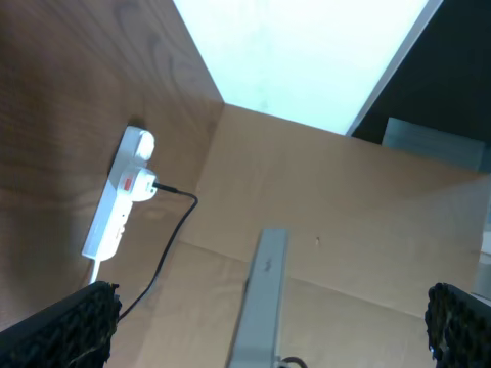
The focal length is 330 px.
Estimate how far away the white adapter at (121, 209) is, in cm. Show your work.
Physical size ≈ 20.5 cm
Edges: (103, 260), (150, 134)
Apparent size = sqrt((150 - 103)^2 + (260 - 134)^2) = 134 px
Depth = focal length * physical size / apparent size = 330 * 20.5 / 134 = 50.5 cm
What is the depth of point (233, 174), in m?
0.918
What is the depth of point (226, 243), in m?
0.887
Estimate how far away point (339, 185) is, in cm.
89.6
